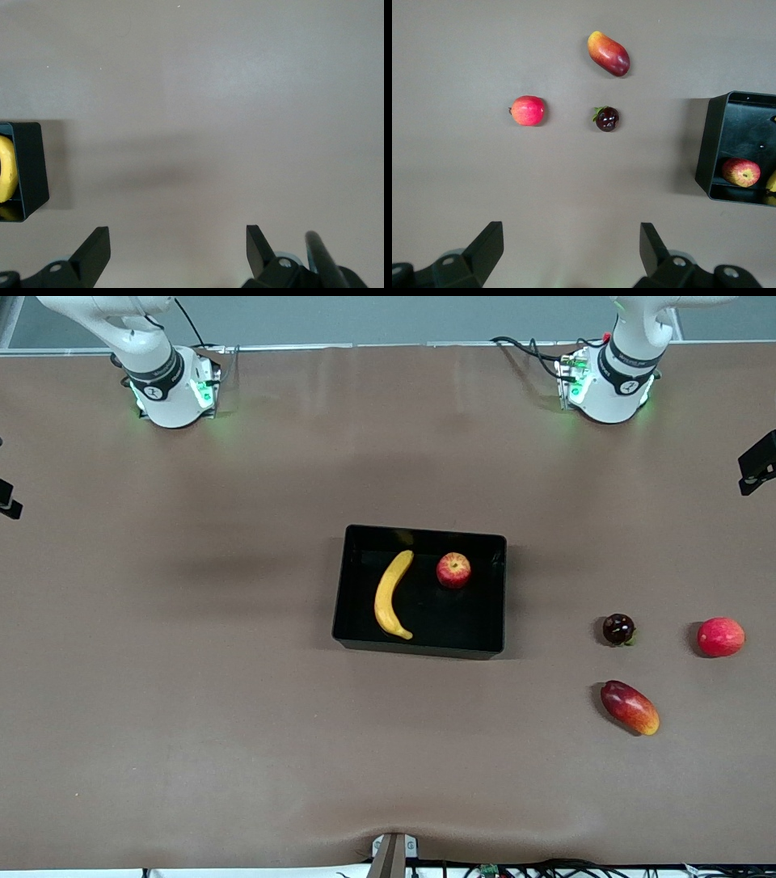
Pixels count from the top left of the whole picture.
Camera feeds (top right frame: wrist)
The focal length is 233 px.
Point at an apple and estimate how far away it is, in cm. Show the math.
Pixel: (741, 171)
Edge pixels: (736, 184), (745, 159)
Span in pixels = sqrt((745 - 736)^2 + (184 - 159)^2) = 27 px
Physical span: about 6.4 cm
Depth = focal length * physical span / span in pixels = 233 * 6.4 / 27 = 55.2 cm
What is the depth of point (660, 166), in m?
0.618
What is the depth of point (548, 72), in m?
0.594
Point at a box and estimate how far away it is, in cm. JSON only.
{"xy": [713, 144], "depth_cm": 52.6}
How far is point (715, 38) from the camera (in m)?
0.559
